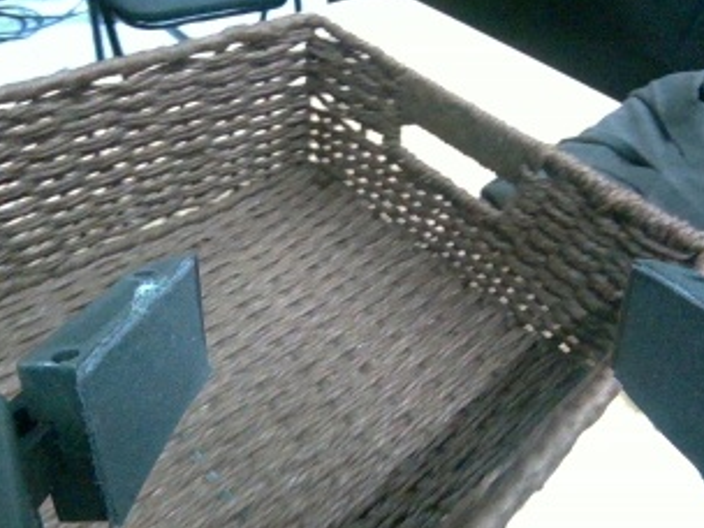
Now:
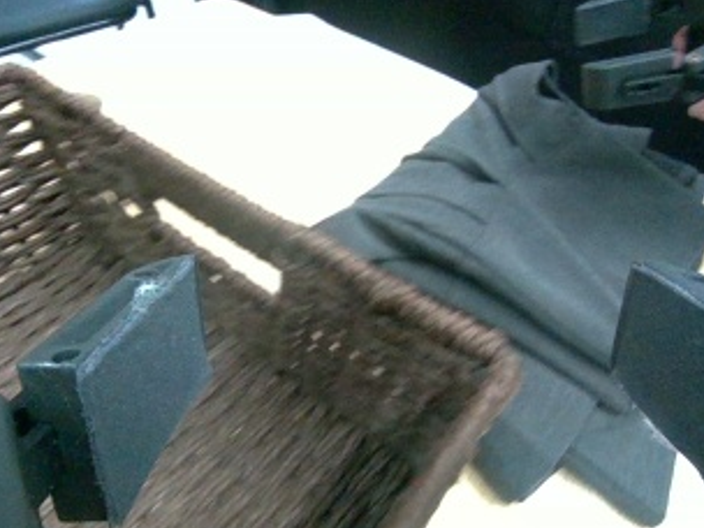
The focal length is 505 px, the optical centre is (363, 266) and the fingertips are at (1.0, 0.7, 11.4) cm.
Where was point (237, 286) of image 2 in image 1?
[460, 202]
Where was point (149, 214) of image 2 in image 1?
[392, 139]
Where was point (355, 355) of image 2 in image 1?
[565, 256]
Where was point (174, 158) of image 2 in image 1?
[447, 91]
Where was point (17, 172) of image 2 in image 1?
[286, 98]
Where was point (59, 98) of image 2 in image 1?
[353, 40]
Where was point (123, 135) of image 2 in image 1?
[407, 71]
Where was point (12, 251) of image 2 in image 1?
[260, 161]
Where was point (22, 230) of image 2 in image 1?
[272, 146]
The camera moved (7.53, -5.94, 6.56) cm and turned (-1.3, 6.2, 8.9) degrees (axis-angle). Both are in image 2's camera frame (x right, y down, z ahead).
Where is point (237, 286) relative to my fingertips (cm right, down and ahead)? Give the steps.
Match in image 1: (460, 202)
Lens distortion: small
Without the rotation = (460, 202) rotated by (1.3, -6.2, -8.9) degrees = (393, 181)
Parallax in x = 393 - 237 = 156 px
Pixels from centre = 393 - 363 = 30 px
Depth = (focal length * move right - pixels from centre * move ahead) / parallax = (505 * 7.53 - 30 * 6.56) / 156 = (3802.65 - 196.8) / 156 = 3605.85 / 156 = 23.1 cm
Right of the camera = (x - centre x) * depth / focal length = (237 - 363) * 23.1 / 505 = -5.8 cm
Down from the camera = (y - centre y) * depth / focal length = (286 - 266) * 23.1 / 505 = 0.9 cm
From the fingertips = (right, down, depth) - fingertips = (-5.8, 0.9, 23.1) - (1.0, 0.7, 11.4) = (-6.8, 0.2, 11.7) cm
Between the fingers? no
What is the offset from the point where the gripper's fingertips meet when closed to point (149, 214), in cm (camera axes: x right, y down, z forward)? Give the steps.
Match in image 1: (392, 139)
Lens distortion: small
Without the rotation = (392, 139) rotated by (1.3, -6.2, -8.9) degrees = (316, 128)
Parallax in x = 316 - 149 = 167 px
Pixels from centre = 316 - 363 = -47 px
Depth = (focal length * move right - pixels from centre * move ahead) / parallax = (505 * 7.53 - (-47) * 6.56) / 167 = (3802.65 - (-308.32)) / 167 = 4110.97 / 167 = 24.6 cm
Right of the camera = (x - centre x) * depth / focal length = (149 - 363) * 24.6 / 505 = -10.4 cm
Down from the camera = (y - centre y) * depth / focal length = (214 - 266) * 24.6 / 505 = -2.5 cm
From the fingertips = (right, down, depth) - fingertips = (-10.4, -2.5, 24.6) - (1.0, 0.7, 11.4) = (-11.4, -3.2, 13.2) cm
Between the fingers? no
